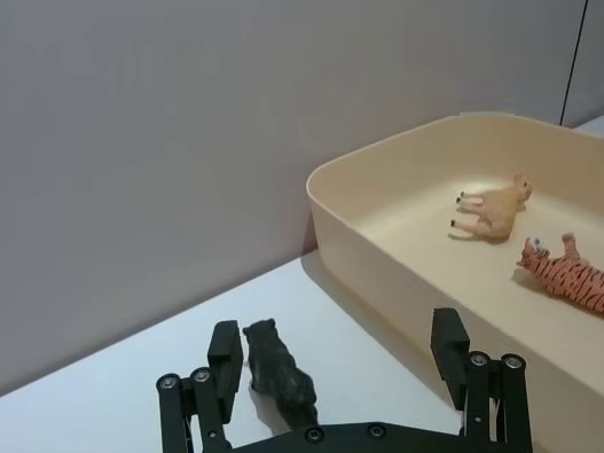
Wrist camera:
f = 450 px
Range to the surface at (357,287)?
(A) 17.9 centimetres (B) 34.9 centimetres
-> B
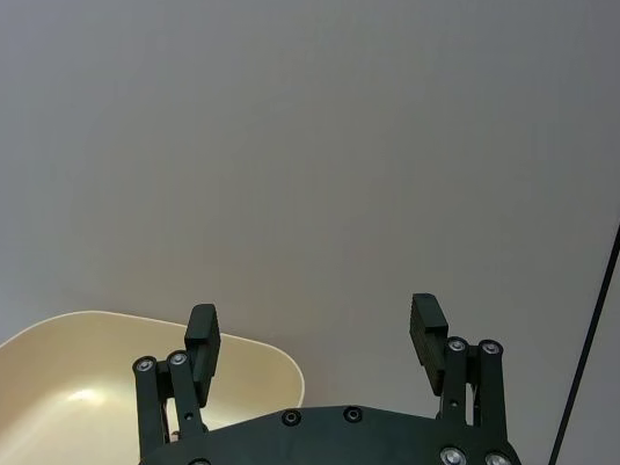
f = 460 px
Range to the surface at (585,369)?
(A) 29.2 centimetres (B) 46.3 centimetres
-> A
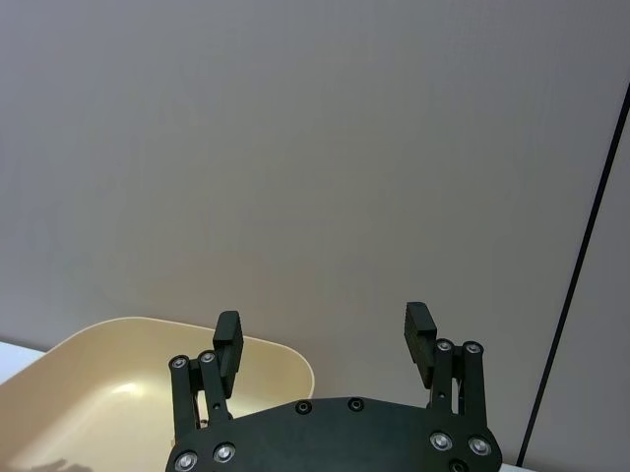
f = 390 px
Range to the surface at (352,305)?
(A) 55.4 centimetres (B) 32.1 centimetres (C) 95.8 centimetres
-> B
